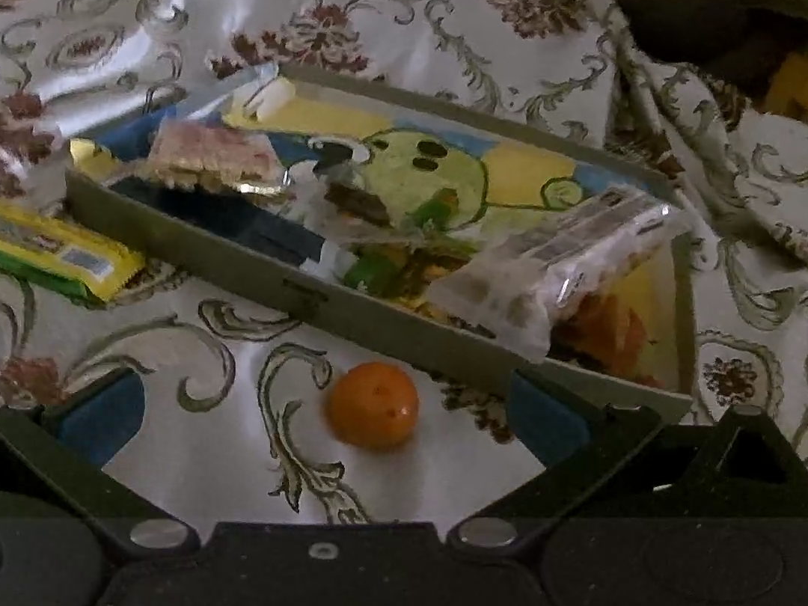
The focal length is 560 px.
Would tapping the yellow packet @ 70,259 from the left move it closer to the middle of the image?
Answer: Yes
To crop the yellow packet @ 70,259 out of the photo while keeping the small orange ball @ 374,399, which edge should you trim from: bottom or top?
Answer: Top
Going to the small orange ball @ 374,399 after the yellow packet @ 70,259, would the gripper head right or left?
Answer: Right
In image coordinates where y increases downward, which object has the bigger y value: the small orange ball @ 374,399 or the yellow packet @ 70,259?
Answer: The small orange ball
